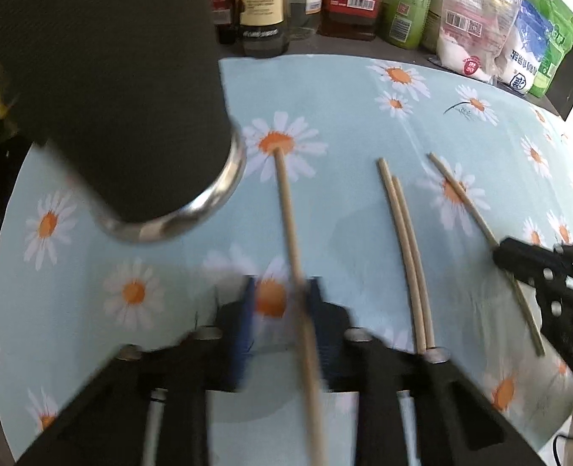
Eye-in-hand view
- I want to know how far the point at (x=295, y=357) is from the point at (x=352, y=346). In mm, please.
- Close to 52mm.
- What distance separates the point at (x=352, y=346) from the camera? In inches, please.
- 3.0in.
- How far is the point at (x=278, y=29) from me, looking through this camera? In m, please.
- That's 0.184m.
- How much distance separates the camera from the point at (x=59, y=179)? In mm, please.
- Roughly 150mm from the viewpoint.
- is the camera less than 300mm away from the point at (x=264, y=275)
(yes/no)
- Yes.
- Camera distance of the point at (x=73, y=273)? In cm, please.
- About 12.4cm.
